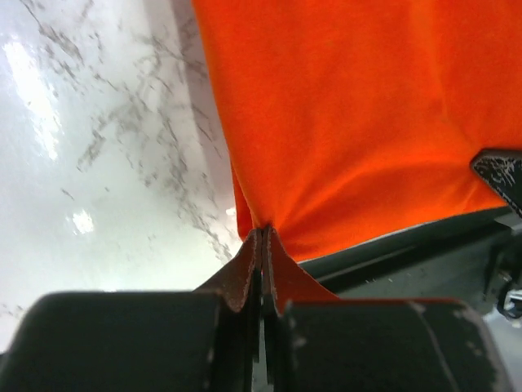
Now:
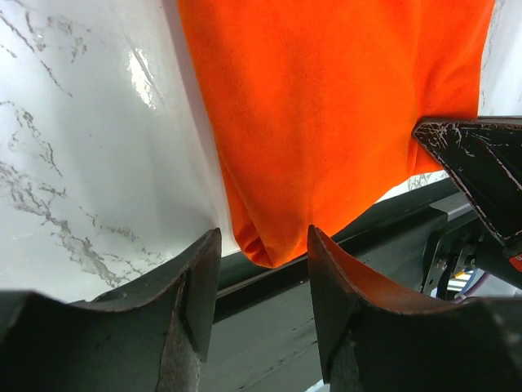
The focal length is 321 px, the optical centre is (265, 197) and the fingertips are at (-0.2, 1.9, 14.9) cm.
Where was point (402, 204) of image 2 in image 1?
[463, 220]
